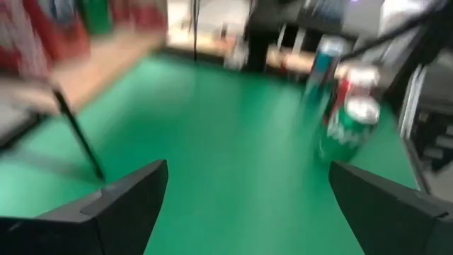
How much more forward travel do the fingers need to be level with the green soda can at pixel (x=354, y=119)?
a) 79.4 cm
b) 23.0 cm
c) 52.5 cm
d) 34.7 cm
b)
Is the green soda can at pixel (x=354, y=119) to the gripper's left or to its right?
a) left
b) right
b)
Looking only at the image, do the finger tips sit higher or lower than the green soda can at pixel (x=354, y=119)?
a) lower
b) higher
a)
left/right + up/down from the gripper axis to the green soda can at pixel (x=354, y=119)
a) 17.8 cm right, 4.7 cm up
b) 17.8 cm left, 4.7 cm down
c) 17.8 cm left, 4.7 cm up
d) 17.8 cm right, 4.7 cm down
d)
